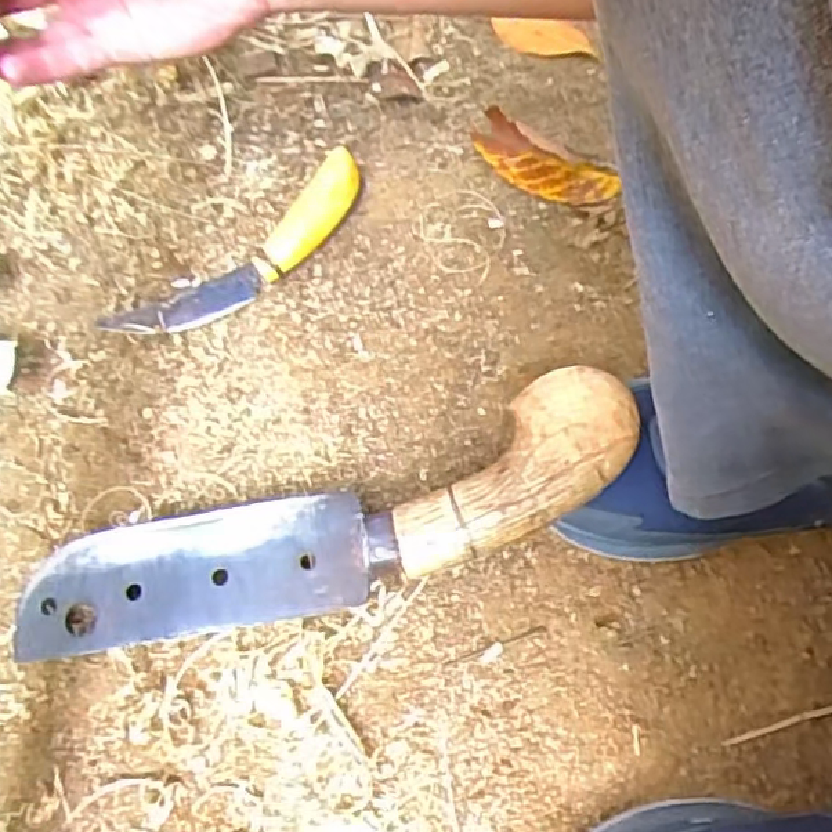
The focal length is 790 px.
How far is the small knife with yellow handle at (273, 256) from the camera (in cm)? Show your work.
Edge pixels: (115, 331), (353, 156)
True span ≈ 21.1 cm
Span in pixels = √((353 - 115)² + (331 - 156)²) = 295 px
Distance from the camera = focal length × true span / span in pixels = 790 × 21.1 / 295 = 56.5 cm
